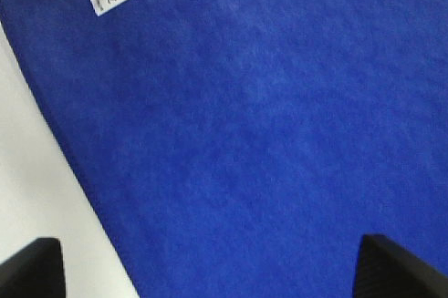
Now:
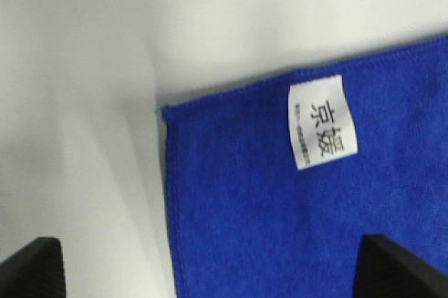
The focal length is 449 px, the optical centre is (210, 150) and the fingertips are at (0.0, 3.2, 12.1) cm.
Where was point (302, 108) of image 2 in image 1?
out of view
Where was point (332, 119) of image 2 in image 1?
out of view
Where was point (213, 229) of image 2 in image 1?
[54, 65]
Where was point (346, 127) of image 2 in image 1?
out of view
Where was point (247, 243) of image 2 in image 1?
[82, 72]
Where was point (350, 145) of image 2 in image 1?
out of view
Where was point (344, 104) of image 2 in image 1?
out of view
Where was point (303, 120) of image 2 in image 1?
out of view
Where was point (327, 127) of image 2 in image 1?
out of view
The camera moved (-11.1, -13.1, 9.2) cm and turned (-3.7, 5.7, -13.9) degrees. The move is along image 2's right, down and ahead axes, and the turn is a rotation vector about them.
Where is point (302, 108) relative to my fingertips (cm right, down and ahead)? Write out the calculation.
Same point in image 1: out of view, so can't triangulate
Depth ≈ 18.6 cm
Right of the camera = (x - centre x) * depth / focal length = (302 - 210) * 18.6 / 449 = 3.8 cm
Down from the camera = (y - centre y) * depth / focal length = (108 - 150) * 18.6 / 449 = -1.7 cm
From the fingertips = (right, down, depth) - fingertips = (3.8, -1.7, 18.6) - (0.0, 3.2, 12.1) = (3.8, -4.9, 6.5) cm
Between the fingers? no
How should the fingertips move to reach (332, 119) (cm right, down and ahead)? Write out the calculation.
Same point in image 1: out of view, so can't triangulate
Depth ≈ 18.7 cm
Right of the camera = (x - centre x) * depth / focal length = (332 - 210) * 18.7 / 449 = 5.1 cm
Down from the camera = (y - centre y) * depth / focal length = (119 - 150) * 18.7 / 449 = -1.3 cm
From the fingertips = (right, down, depth) - fingertips = (5.1, -1.3, 18.7) - (0.0, 3.2, 12.1) = (5.1, -4.5, 6.6) cm
Between the fingers? no
